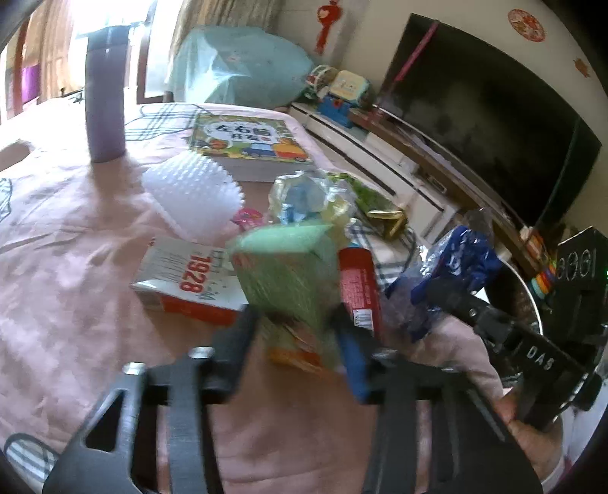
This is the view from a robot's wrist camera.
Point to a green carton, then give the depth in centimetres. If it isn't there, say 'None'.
column 285, row 281, 10 centimeters
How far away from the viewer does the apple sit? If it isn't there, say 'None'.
None
